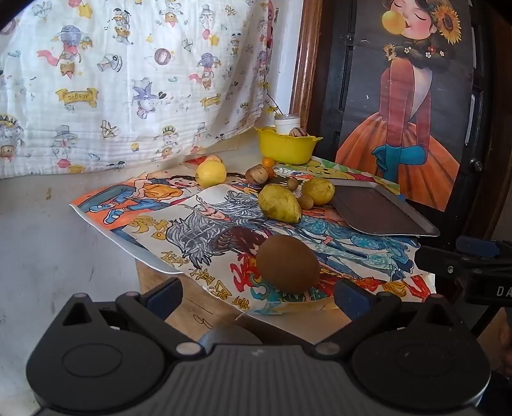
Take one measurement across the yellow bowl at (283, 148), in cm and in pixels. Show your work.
Actual span ≈ 16.7 cm
Opposite edges: (259, 141), (312, 152)
Span in pixels = √((312 − 259)² + (152 − 141)²) = 54 px
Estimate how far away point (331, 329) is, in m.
0.18
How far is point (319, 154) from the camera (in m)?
1.05
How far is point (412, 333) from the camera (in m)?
0.06
